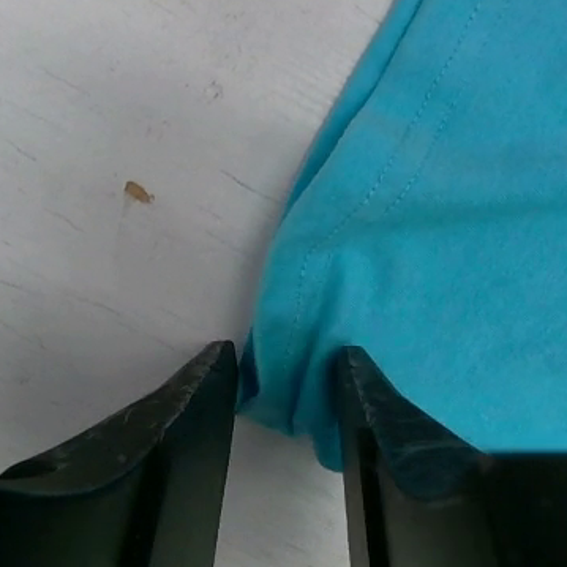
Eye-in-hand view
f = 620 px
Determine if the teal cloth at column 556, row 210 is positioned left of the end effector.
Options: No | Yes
No

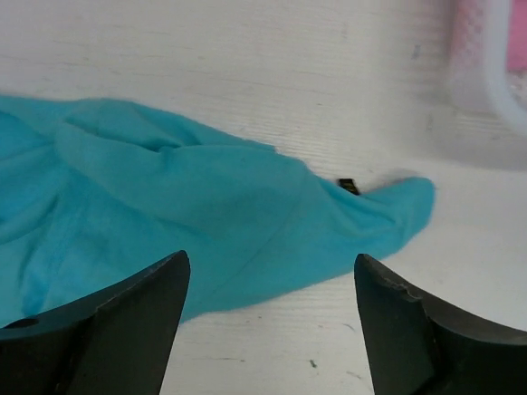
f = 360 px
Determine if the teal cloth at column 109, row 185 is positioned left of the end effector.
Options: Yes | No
Yes

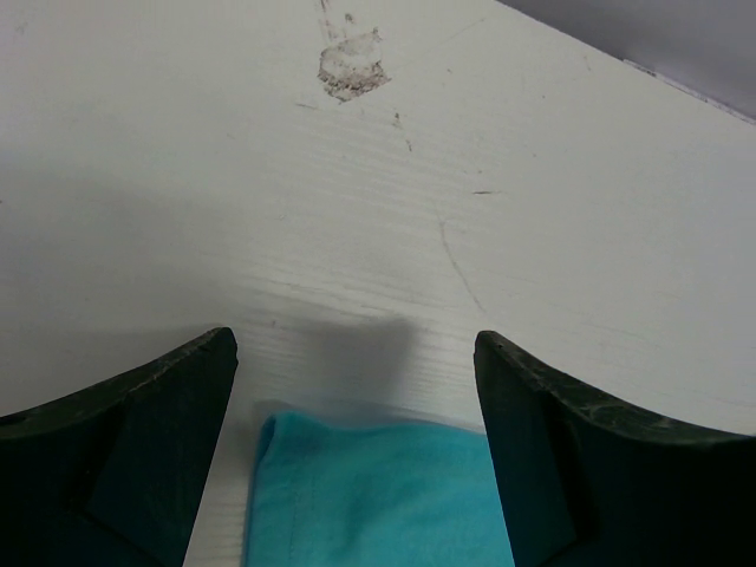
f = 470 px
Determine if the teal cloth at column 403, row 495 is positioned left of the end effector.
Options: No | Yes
No

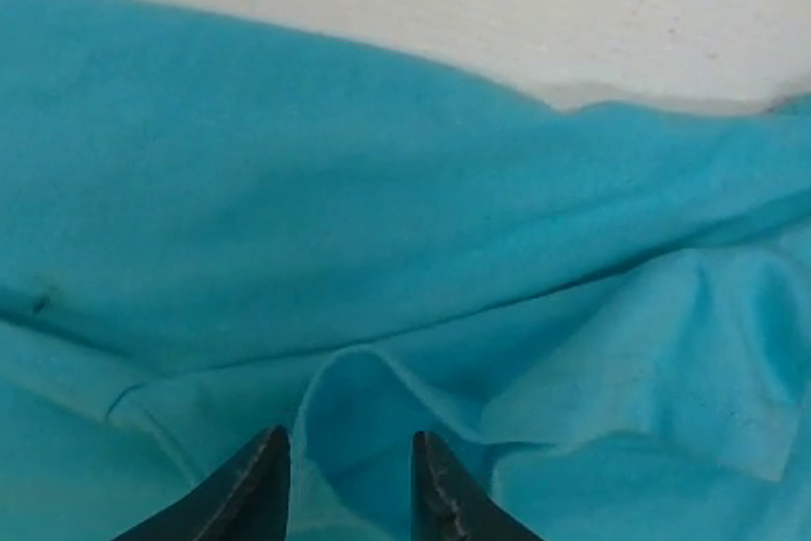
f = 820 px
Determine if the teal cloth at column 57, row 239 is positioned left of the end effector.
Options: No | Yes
Yes

